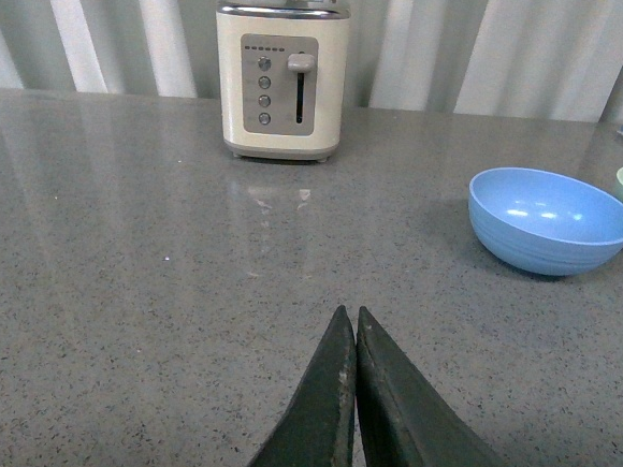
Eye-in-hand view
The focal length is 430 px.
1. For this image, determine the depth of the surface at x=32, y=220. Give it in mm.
Around 413 millimeters.
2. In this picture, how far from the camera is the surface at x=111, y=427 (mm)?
Around 233 millimeters.
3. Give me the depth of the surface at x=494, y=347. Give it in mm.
Around 298 millimeters.
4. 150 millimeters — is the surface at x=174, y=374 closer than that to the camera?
No.
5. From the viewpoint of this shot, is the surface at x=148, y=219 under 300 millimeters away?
No.
